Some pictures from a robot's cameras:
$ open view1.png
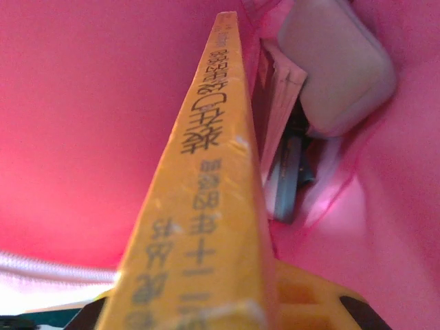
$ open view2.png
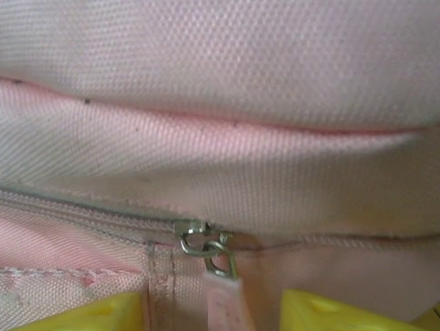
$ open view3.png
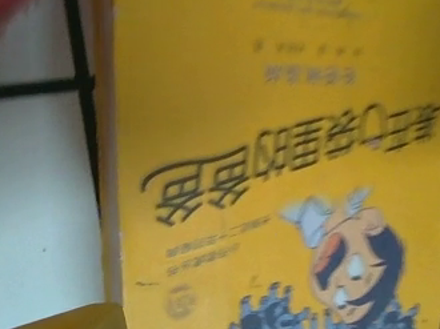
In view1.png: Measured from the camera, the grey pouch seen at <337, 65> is 24.1 cm away.
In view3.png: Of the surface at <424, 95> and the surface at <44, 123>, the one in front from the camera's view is the surface at <44, 123>.
